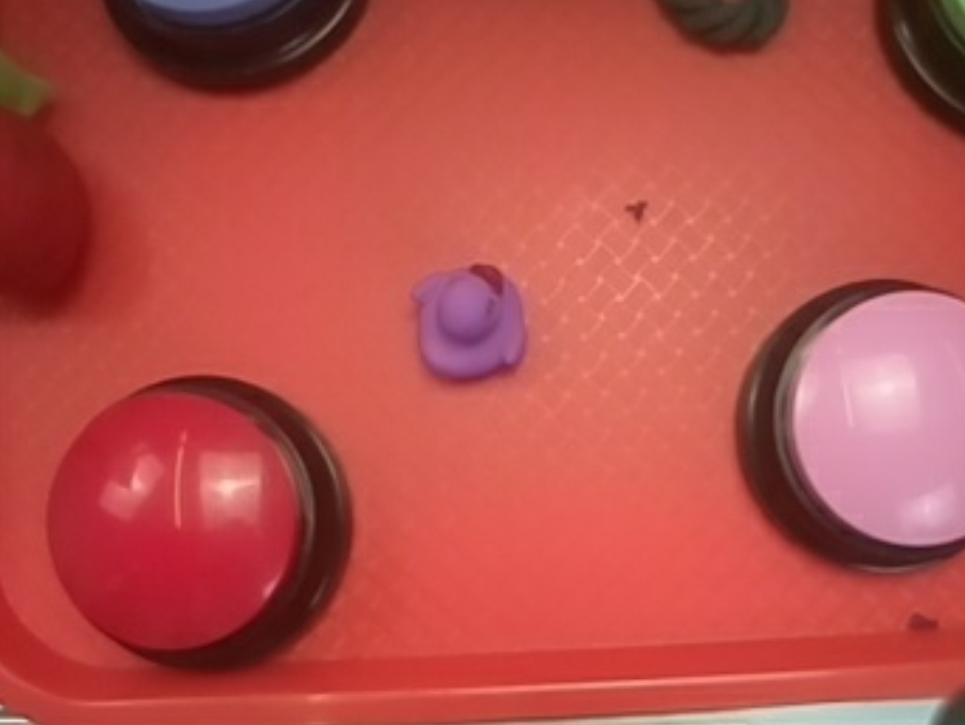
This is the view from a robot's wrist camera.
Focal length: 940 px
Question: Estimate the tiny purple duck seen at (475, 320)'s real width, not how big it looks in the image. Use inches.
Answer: About 1.3 in, judging by the image.

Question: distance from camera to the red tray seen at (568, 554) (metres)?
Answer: About 0.290 m from the camera.

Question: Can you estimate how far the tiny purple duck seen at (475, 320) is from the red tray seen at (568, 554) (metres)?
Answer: ~0.077 m

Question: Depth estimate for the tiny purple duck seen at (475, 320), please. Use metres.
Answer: The tiny purple duck seen at (475, 320) sits about 0.279 m away.

